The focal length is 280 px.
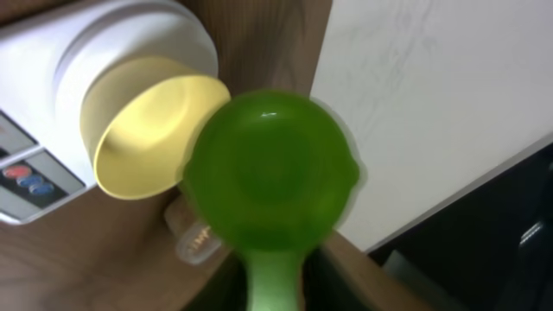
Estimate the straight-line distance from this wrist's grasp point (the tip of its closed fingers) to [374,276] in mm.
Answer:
961

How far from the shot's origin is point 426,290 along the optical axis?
939 millimetres

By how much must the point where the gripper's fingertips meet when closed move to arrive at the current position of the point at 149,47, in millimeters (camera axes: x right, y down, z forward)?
(-93, -112, 106)

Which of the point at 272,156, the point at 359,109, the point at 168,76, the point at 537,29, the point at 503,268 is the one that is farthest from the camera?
the point at 503,268

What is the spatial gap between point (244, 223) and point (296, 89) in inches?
19.94

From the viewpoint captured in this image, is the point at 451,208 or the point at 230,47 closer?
the point at 230,47

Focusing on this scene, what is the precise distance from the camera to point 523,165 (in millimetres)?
406

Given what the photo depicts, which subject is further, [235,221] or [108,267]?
[108,267]

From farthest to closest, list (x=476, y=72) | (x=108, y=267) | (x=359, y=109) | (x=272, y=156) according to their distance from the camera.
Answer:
(x=359, y=109) > (x=108, y=267) > (x=476, y=72) > (x=272, y=156)

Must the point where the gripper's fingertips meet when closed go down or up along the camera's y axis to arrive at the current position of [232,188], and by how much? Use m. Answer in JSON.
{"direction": "up", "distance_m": 0.025}

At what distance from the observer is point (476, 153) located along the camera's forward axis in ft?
1.444

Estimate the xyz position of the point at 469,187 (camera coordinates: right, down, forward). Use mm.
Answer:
(335, 54, 488)

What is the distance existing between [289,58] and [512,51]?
289 millimetres

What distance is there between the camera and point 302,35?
43.9 centimetres

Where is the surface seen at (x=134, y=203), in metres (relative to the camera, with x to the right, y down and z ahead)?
(-0.196, 0.065, 0.380)

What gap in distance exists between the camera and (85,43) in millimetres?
174

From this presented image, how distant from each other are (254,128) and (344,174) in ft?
0.086

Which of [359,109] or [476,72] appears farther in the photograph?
[359,109]

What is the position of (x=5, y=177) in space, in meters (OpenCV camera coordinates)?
(-0.200, 0.016, 0.204)

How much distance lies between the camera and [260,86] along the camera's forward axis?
440 millimetres

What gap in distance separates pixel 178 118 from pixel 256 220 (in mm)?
220

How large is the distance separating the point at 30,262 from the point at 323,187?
37.7 cm

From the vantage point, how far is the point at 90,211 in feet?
1.058

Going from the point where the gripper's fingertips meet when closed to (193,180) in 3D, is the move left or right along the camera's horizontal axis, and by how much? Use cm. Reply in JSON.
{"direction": "left", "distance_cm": 2.1}

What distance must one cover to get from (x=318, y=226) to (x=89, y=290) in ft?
1.680

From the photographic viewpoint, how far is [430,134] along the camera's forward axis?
475 millimetres

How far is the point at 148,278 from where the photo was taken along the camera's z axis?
1.938 feet
